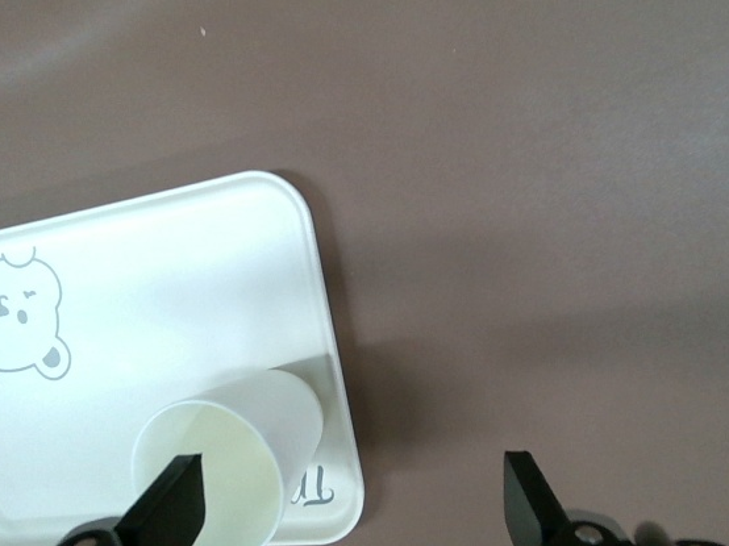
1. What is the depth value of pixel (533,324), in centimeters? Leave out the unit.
26.6
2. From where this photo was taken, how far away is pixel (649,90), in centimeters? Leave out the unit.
23.9
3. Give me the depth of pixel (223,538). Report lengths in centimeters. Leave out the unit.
23.8
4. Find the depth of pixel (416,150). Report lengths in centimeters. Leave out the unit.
27.2
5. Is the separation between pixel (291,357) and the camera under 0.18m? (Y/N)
N
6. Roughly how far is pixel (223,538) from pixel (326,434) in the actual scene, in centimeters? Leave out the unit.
8.1
